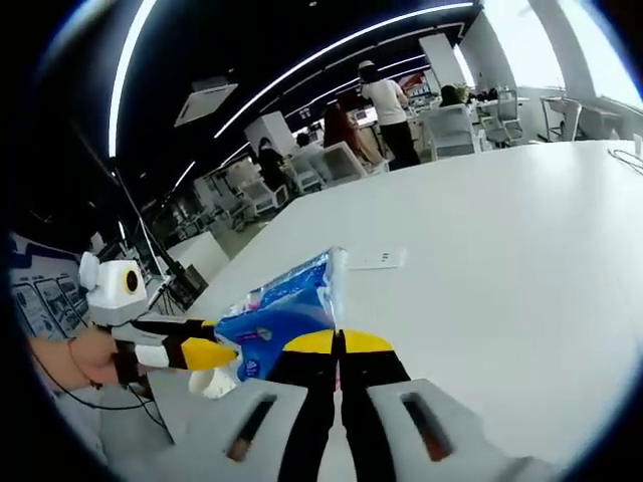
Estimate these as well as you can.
For this image, determine the depth of point [247, 217]. around 458.3 cm
Estimate how far point [204, 248] lies from point [350, 322] in the physical scene. around 210.7 cm
Is point [350, 322] nearer to the point the photo was taken from than point [275, 237]? Answer yes or no. yes
Which of these two is further from the camera: point [248, 148], point [204, 248]? point [248, 148]
Looking at this photo, what's the depth of point [490, 179]? around 49.6 cm
please estimate depth for point [233, 296] around 59.2 cm
How far apart, point to point, are point [233, 296] and point [247, 217]? around 436.1 cm
